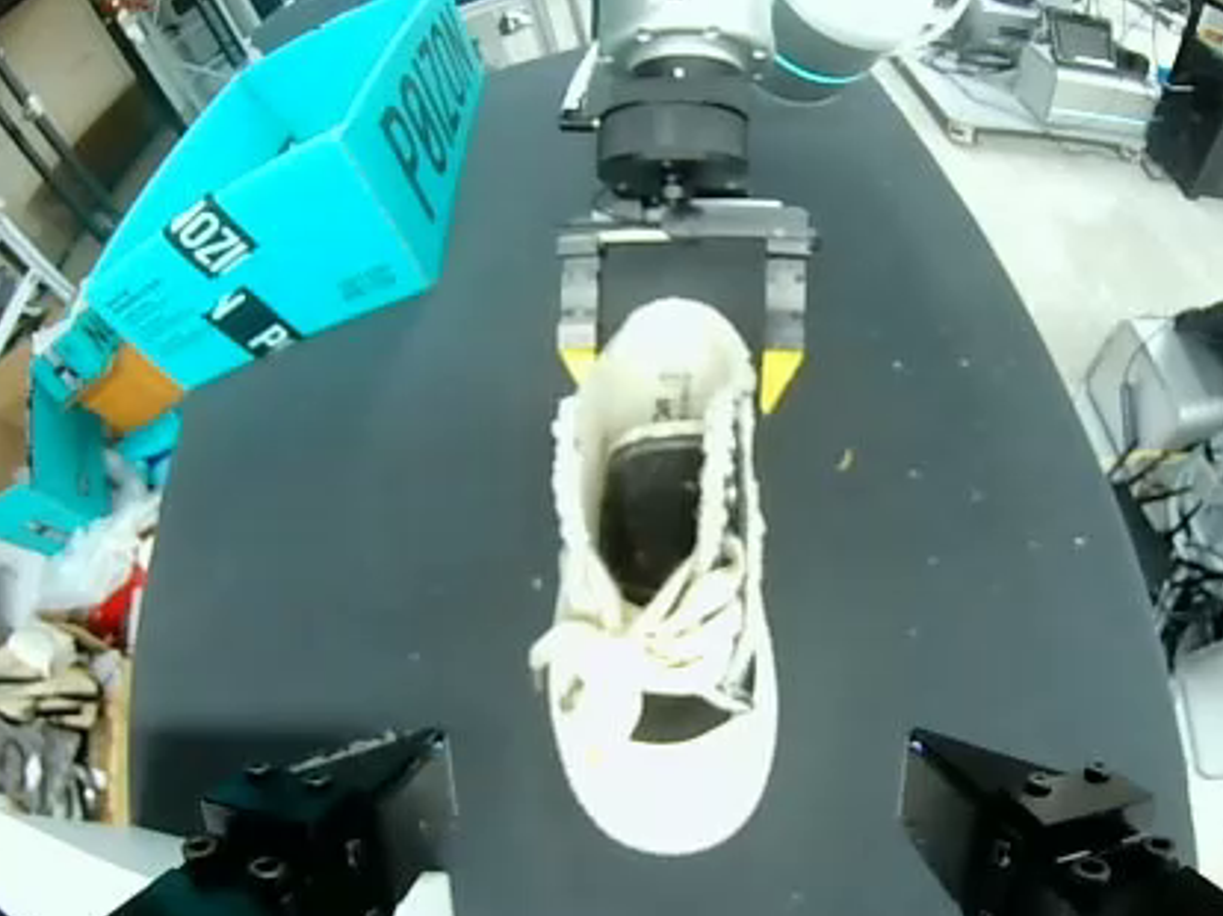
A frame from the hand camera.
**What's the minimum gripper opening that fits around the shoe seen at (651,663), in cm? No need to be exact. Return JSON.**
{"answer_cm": 7}

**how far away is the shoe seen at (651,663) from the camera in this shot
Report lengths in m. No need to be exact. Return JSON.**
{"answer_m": 0.22}

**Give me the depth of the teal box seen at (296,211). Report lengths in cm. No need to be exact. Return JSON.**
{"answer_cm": 32}

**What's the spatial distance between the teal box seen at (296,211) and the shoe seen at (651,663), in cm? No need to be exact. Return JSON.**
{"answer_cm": 37}

